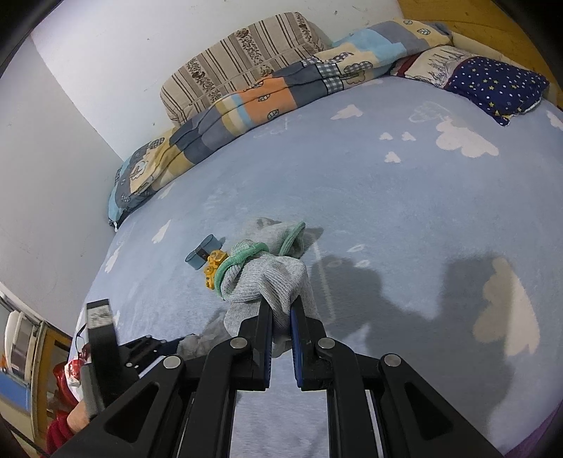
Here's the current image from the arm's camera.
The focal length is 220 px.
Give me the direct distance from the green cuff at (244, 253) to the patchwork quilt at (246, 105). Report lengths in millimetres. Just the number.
709
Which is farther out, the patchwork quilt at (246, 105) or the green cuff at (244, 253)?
patchwork quilt
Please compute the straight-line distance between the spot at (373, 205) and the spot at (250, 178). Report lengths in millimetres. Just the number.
289
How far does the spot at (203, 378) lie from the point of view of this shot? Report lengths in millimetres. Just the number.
58
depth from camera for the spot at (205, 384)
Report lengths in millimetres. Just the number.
56
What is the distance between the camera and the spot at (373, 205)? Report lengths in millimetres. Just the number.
254
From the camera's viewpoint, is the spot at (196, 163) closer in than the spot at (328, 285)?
no
